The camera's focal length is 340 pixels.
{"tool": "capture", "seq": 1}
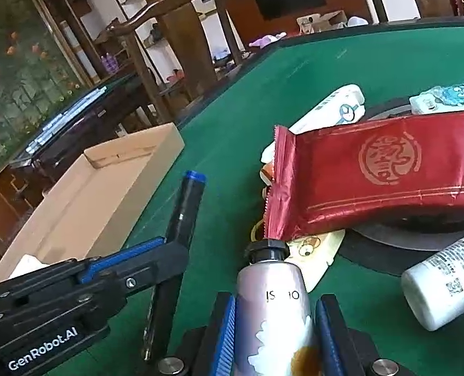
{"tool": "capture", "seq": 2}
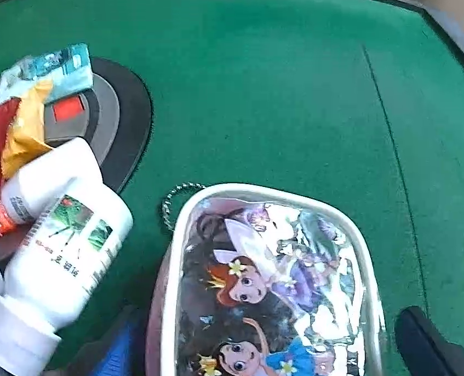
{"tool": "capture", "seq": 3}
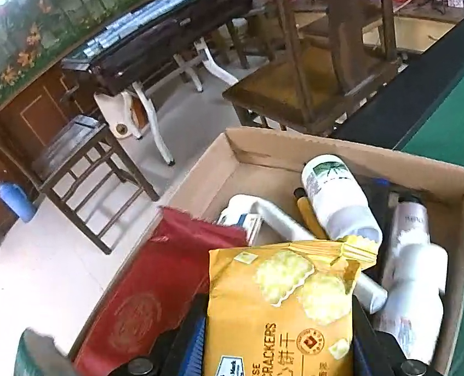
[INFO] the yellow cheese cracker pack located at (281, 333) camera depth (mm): 94
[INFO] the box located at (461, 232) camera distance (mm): 164
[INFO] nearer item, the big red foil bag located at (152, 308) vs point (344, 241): point (344, 241)
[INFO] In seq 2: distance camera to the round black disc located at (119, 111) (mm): 221
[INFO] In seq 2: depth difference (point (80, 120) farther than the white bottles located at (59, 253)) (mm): 93
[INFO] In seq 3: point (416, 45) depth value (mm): 1559
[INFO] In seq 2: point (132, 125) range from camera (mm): 212
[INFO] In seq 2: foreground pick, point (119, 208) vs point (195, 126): point (119, 208)
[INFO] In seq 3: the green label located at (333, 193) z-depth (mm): 197
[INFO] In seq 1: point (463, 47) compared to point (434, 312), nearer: point (434, 312)
